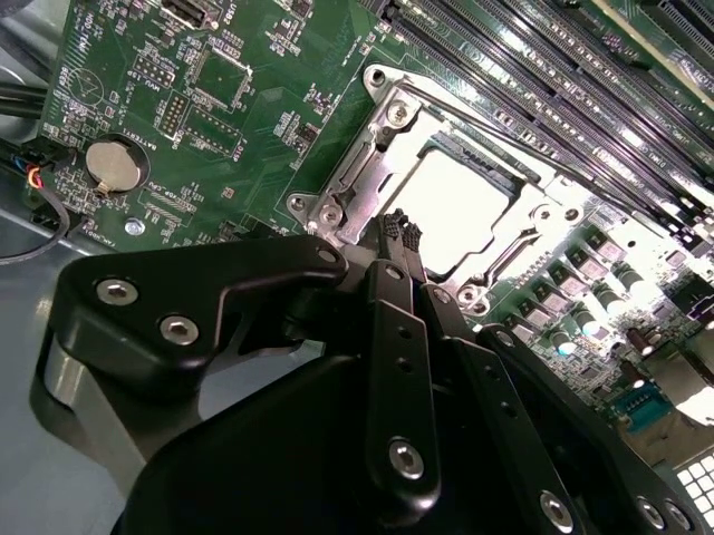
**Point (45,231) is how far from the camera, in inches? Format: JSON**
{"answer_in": 7.0}

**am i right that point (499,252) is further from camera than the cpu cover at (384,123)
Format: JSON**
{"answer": true}

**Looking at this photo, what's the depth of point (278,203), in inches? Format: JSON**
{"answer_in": 7.0}

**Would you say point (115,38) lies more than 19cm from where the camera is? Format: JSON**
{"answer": false}

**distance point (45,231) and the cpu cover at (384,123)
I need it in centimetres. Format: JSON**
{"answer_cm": 14.2}

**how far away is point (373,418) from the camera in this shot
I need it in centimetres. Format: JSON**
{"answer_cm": 6.9}

